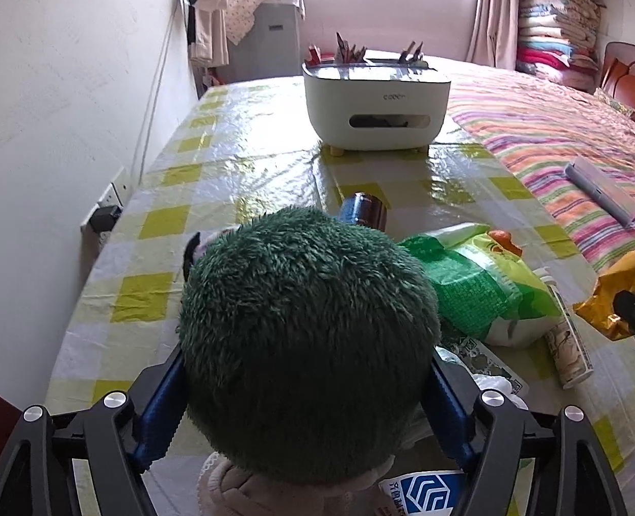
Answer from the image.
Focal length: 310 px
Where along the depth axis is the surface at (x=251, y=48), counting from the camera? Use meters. Roughly 1.613 meters.
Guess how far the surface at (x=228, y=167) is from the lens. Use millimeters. Roughly 418 millimeters.
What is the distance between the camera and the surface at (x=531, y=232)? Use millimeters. Roughly 306 millimeters.
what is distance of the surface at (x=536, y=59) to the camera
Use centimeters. Roughly 171.4 centimeters.
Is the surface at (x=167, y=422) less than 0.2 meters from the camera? Yes.
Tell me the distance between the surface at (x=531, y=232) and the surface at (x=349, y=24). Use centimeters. Roughly 251.1 centimeters.
